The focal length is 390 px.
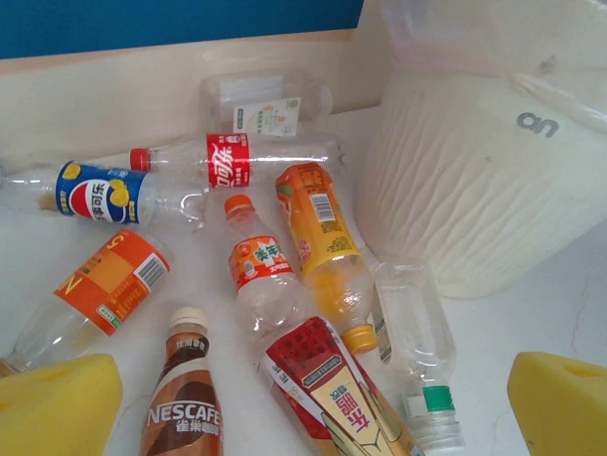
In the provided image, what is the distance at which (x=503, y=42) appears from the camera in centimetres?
21.6

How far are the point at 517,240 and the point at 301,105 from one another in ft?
0.975

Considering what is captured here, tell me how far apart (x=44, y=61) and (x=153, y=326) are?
27.1cm

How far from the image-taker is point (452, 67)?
9.85 inches

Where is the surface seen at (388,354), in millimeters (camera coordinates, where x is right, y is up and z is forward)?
(74, -109, 337)

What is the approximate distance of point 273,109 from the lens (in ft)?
1.564

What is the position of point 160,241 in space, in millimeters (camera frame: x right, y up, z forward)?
(-128, -12, 350)

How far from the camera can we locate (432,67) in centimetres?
26.5

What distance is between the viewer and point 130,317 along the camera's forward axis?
1.177ft

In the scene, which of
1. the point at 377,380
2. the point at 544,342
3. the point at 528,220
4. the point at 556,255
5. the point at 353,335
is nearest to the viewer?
the point at 528,220

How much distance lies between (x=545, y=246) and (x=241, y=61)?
375 mm

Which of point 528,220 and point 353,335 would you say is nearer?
point 528,220

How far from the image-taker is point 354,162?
1.729ft

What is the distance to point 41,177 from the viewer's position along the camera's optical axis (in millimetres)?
384

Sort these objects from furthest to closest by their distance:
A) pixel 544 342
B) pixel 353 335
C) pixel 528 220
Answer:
pixel 544 342 > pixel 353 335 > pixel 528 220

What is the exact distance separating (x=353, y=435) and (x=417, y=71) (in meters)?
0.263

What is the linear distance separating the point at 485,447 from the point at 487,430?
15 mm

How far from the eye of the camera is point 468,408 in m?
0.356

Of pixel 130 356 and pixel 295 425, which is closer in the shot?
pixel 295 425

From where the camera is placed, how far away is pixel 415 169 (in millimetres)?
325

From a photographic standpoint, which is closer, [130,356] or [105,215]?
[130,356]

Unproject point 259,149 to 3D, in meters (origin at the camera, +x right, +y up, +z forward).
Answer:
(-0.049, 0.088, 0.440)

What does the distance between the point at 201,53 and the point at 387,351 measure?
36.5 centimetres
